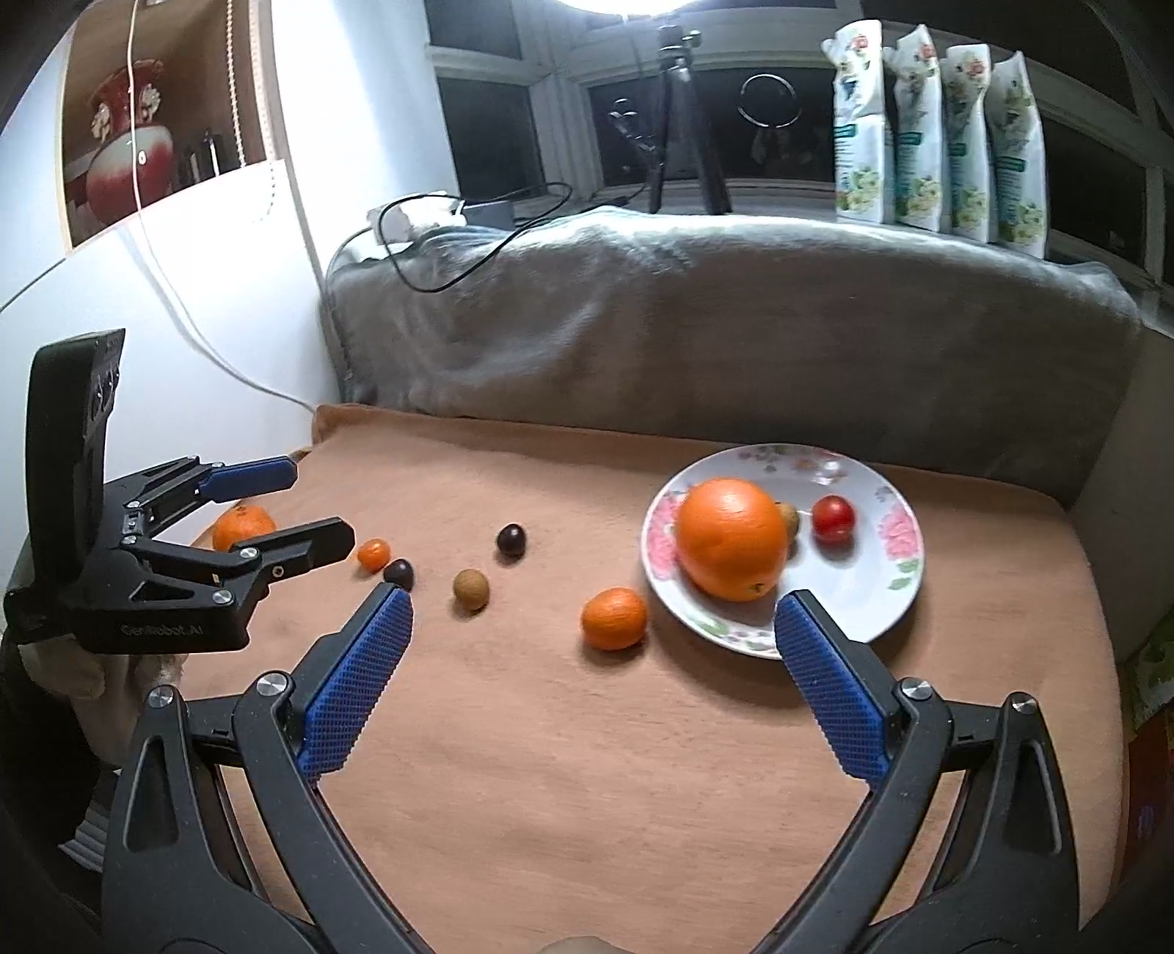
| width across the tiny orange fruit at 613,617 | 36 millimeters |
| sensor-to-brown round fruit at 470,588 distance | 278 millimeters |
